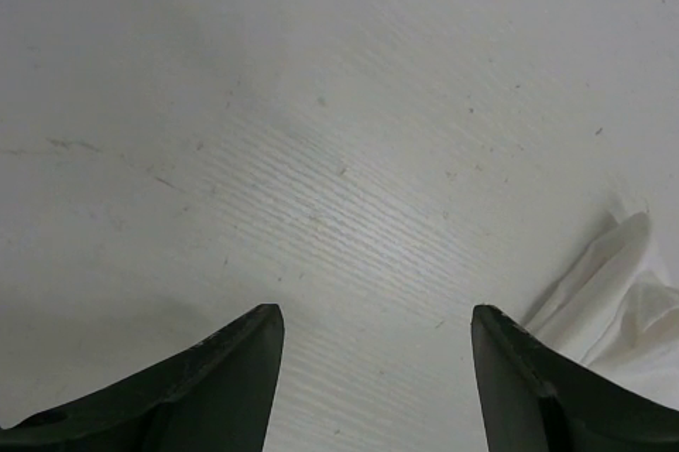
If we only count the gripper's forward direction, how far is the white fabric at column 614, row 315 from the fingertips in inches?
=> 2
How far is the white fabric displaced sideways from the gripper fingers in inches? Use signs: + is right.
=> +4
